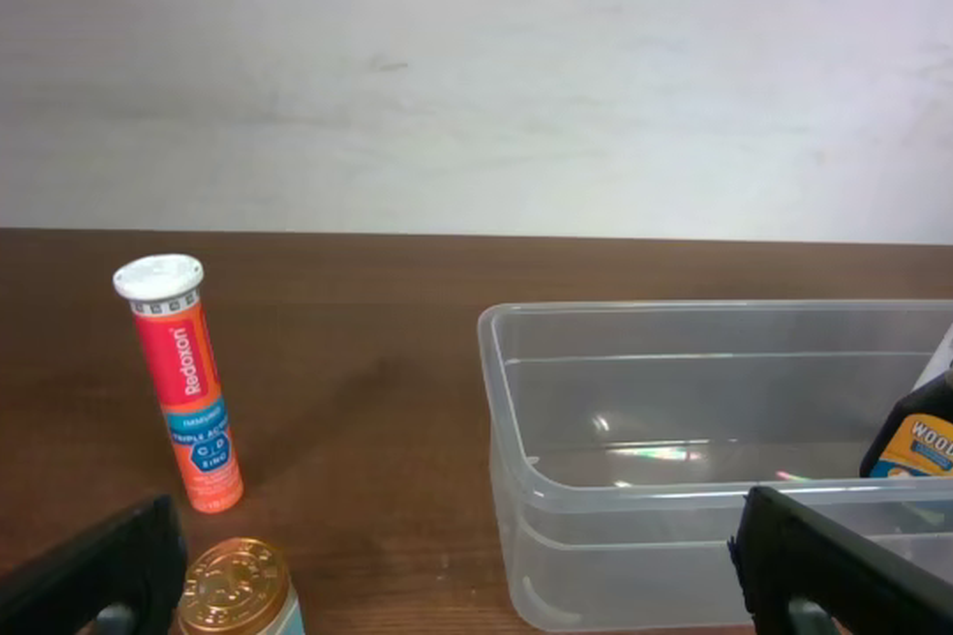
Sweeping your eyes across this photo in one direction, from which side, left or right, should you start so that the bottle seen at (x=952, y=433) is seen before the gold-capped jar seen at (x=239, y=597)?
Answer: right
Counting the bottle seen at (x=952, y=433) and the gold-capped jar seen at (x=239, y=597), how many lie further left in the image than the gold-capped jar seen at (x=239, y=597): one or none?
Answer: none
In a Cartesian frame with y pointing up over the image, would subtracting the y of the bottle seen at (x=952, y=433) from the y of the gold-capped jar seen at (x=239, y=597) give a positive or negative number?
Answer: negative
